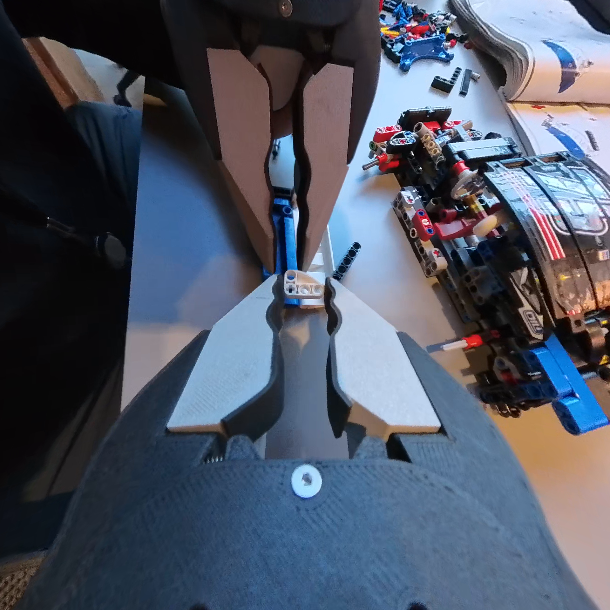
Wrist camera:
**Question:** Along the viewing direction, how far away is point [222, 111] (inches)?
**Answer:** 4.5 inches

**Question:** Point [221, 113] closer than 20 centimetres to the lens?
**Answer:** Yes

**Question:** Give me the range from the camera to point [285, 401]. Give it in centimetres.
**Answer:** 15.2 centimetres

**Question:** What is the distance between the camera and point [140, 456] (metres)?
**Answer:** 0.057 metres

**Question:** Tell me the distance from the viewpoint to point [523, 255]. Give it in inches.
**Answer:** 5.5 inches

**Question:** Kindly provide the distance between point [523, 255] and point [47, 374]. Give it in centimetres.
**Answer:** 32.1 centimetres

